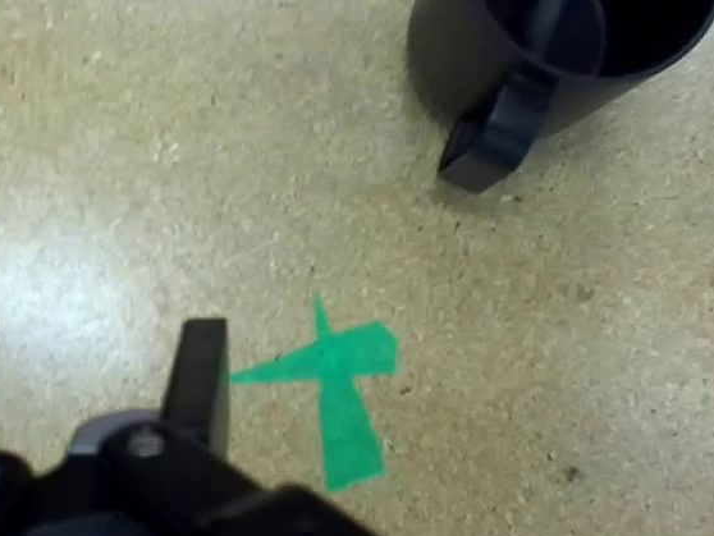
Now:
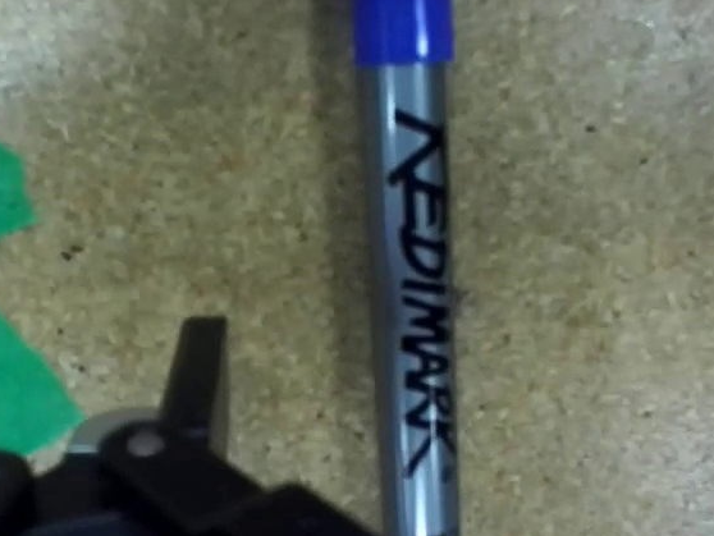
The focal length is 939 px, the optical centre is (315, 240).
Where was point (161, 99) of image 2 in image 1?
[465, 336]
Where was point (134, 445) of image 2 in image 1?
on the gripper
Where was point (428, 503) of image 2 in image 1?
out of view
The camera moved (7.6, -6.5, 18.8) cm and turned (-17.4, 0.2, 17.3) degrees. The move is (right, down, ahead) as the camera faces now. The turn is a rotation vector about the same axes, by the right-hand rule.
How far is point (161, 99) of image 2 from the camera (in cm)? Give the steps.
Match in image 1: (465, 336)
Lens distortion: small
Corrected for the turn = (465, 336) rotated by (17.4, -0.2, -17.3) degrees = (444, 2)
Shift in x = 444 - 161 = 283 px
Pixels from centre = 444 - 315 = 129 px
Depth = (focal length * move right - pixels from centre * move ahead) / shift = (939 * 7.6 - 129 * 18.8) / 283 = (7136.4 - 2425.2) / 283 = 4711.2 / 283 = 16.6 cm
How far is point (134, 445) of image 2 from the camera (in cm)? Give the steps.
Match in image 1: it moves with the camera, so can't triangulate
Depth ~ 11.3 cm
